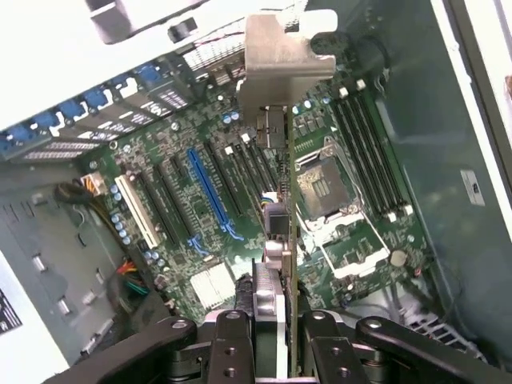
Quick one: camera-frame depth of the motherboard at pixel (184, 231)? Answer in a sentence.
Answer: The motherboard at pixel (184, 231) appears at a camera distance of 35.8 cm.
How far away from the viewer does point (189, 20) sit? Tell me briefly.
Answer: Measured from the camera, point (189, 20) is 19.1 cm away.
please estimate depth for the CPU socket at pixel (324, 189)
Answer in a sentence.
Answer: The camera depth at the CPU socket at pixel (324, 189) is 35.6 cm.
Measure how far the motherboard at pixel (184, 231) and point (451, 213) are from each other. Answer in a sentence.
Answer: Going straight from the motherboard at pixel (184, 231) to point (451, 213) covers 27.3 cm.
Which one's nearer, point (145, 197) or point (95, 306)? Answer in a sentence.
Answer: In this photo, of point (145, 197) and point (95, 306), the one closer to the camera is point (95, 306).
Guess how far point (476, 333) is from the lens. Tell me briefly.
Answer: In camera coordinates, point (476, 333) has a depth of 34.8 cm.
